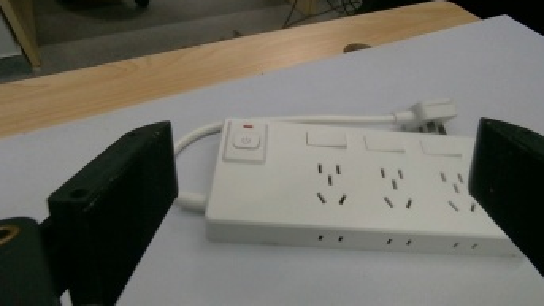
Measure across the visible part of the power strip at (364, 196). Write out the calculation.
Physical span ≈ 8.8 cm
Endpoints: (362, 247), (369, 128)
Apparent span = √((369 − 362)² + (247 − 128)²) = 119 px
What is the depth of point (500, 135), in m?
0.086
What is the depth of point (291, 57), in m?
0.407
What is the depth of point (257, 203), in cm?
21.1
